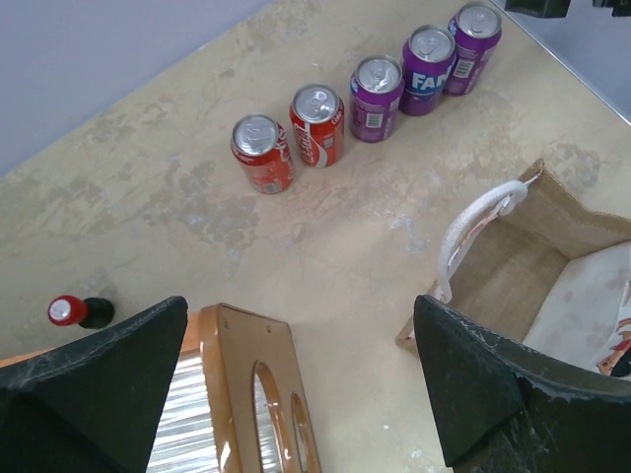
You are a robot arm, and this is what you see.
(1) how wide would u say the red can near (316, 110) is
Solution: About 5.9 centimetres across.
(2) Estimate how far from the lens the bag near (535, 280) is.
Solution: 48.5 centimetres from the camera.
